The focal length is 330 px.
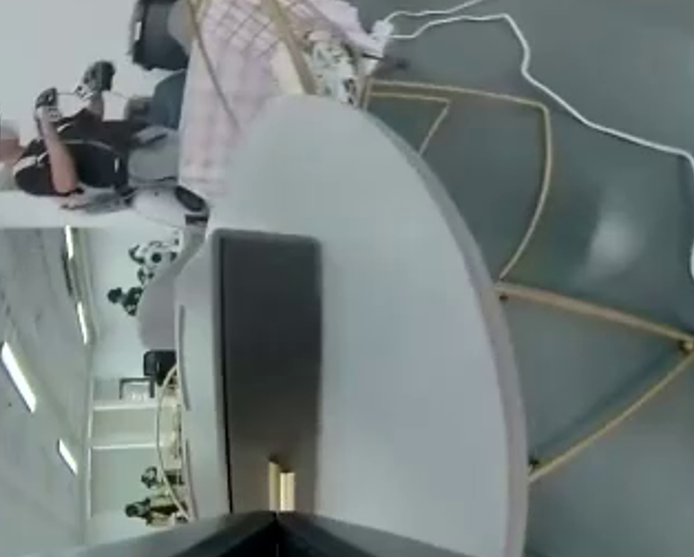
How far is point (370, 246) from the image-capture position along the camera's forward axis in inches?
4.93

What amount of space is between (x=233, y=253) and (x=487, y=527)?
0.127 m

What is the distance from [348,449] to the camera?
0.124 meters

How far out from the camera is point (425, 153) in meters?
1.010

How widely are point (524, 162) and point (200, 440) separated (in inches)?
33.27

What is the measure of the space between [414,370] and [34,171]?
1659 mm

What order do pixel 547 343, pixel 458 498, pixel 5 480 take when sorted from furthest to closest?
pixel 5 480 → pixel 547 343 → pixel 458 498

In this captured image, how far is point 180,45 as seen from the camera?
200.8 centimetres

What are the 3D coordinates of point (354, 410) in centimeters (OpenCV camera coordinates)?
(0.4, 5.0, 12.3)

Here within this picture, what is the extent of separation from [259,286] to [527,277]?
2.407ft

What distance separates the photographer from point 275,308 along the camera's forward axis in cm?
13.7

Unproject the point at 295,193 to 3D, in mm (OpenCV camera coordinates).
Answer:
(-27, -46, 181)

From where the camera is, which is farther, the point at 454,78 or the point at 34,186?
the point at 34,186

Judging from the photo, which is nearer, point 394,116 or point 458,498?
point 458,498

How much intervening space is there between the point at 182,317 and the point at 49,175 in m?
1.417

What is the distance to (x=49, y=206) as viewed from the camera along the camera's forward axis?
2148 mm

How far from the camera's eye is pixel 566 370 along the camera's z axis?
0.617 m

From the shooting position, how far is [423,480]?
9.2 cm

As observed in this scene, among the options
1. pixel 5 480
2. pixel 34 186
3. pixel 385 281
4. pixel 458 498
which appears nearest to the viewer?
pixel 458 498

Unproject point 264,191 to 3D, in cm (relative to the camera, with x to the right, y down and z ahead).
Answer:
(-5.4, -6.0, 22.3)

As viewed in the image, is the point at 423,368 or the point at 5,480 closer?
the point at 423,368

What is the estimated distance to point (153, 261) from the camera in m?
5.034

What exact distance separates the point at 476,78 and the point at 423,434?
102.1 centimetres
